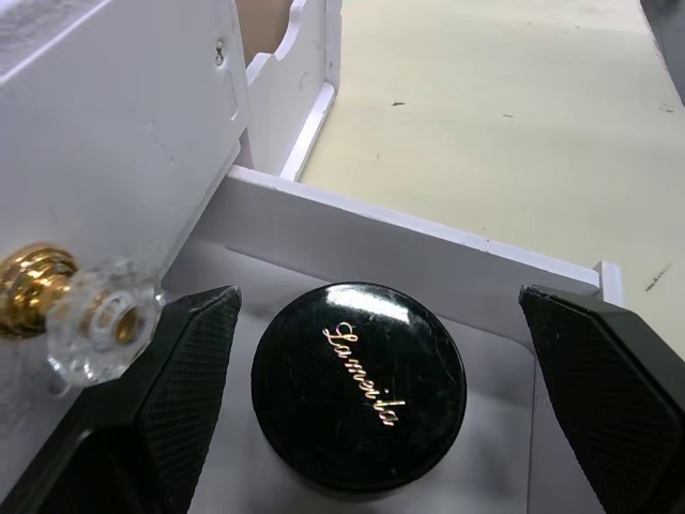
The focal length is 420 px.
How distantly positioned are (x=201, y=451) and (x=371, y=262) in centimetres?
7.6

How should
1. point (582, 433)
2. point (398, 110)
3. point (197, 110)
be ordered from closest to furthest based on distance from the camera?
point (582, 433) → point (197, 110) → point (398, 110)

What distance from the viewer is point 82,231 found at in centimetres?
7.3

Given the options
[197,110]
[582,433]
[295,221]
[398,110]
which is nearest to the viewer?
[582,433]

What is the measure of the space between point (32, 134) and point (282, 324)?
0.05 m

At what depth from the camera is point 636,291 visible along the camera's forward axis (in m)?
0.16

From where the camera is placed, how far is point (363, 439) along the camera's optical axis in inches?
2.97

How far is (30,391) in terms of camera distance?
65 millimetres

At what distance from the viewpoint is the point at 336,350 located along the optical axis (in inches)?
3.27

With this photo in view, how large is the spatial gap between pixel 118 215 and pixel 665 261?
20.1cm

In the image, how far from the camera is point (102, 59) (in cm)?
7.1

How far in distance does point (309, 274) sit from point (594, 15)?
32.0 centimetres

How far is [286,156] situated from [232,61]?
0.280ft

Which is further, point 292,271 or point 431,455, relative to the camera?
point 292,271

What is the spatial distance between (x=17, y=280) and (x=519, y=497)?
11.8 cm

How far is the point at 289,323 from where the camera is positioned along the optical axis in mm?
86

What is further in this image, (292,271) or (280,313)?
(292,271)

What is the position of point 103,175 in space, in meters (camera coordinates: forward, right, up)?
(0.075, -0.043, 0.014)

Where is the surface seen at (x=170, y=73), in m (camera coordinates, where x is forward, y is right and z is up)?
(0.087, -0.036, 0.038)

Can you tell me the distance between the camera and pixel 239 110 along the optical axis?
0.396ft

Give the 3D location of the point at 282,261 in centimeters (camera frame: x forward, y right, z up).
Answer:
(14.5, -2.0, -0.2)

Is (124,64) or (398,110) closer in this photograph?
(124,64)

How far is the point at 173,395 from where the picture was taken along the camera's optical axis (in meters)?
0.06
